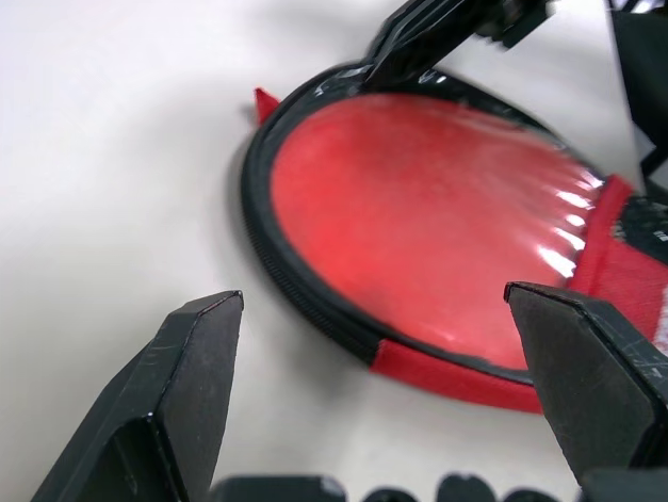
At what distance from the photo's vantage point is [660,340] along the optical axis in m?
0.156

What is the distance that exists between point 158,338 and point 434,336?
0.097m

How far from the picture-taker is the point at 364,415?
136mm

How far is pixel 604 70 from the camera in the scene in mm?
309

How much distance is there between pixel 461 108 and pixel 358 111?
0.206 ft

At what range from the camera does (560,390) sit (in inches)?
3.16

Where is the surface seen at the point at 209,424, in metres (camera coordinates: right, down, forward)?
(-0.023, 0.032, 0.076)

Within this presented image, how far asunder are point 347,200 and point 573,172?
12.8cm

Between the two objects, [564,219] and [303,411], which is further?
[564,219]

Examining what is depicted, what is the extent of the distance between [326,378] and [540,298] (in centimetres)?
7.6

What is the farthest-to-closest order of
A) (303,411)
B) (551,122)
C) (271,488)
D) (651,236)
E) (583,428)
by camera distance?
(551,122), (651,236), (303,411), (583,428), (271,488)

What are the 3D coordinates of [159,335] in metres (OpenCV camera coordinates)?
(-0.030, 0.015, 0.073)

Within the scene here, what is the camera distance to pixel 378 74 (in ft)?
0.714

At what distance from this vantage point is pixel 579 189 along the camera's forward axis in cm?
21.1

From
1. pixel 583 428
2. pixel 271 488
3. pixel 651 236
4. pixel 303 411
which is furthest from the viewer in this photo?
pixel 651 236

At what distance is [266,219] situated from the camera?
0.511 ft

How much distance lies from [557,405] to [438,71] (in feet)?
0.667

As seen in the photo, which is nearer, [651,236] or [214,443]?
[214,443]

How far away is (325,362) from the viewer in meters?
0.143

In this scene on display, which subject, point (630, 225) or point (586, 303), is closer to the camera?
point (586, 303)

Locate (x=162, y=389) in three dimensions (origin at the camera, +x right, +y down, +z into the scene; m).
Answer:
(-0.025, 0.020, 0.061)

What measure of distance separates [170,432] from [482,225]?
0.510 feet

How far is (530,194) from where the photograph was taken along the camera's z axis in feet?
0.675
